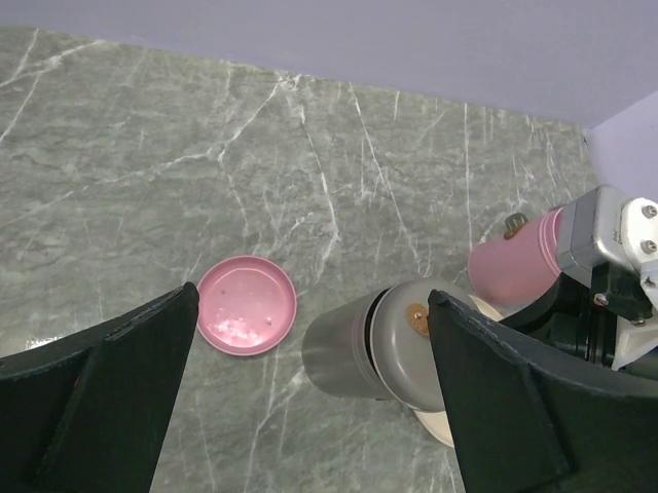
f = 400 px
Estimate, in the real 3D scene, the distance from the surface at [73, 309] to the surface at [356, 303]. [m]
0.285

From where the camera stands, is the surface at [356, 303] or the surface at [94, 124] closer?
surface at [356, 303]

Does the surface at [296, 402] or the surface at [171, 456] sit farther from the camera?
surface at [296, 402]

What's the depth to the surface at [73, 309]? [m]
0.403

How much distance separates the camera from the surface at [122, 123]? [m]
0.480

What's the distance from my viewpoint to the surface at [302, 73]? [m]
0.614

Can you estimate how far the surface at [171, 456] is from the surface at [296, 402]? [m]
0.140

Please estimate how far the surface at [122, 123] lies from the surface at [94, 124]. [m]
0.031

